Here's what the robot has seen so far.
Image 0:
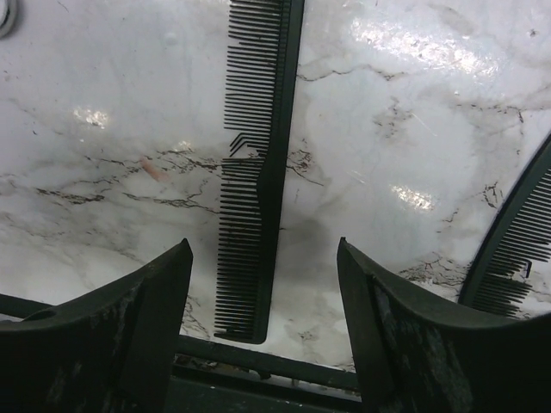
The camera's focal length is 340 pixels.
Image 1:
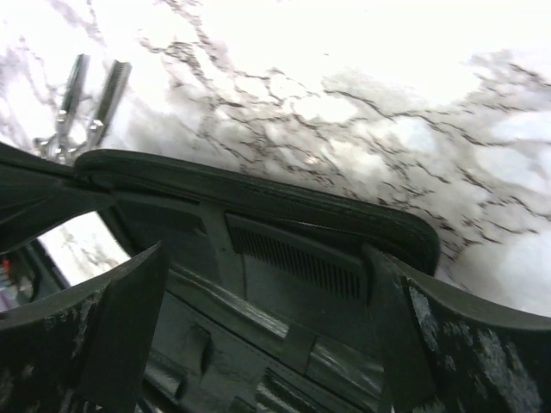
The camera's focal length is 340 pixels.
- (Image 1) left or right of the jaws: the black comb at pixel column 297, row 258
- Right
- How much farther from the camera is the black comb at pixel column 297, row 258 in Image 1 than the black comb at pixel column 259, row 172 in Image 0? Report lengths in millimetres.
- 23 millimetres
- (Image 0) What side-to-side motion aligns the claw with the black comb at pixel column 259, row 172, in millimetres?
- 2 millimetres left
